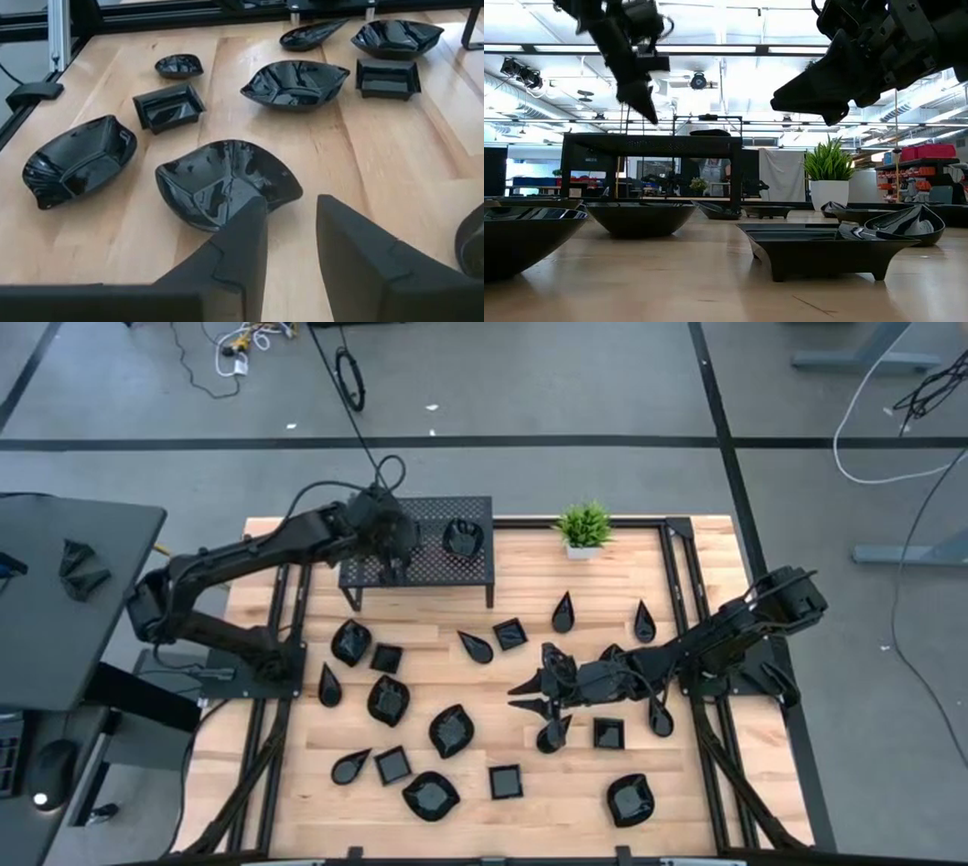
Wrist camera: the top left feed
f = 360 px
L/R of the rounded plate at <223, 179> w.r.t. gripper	left
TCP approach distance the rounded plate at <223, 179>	15 cm
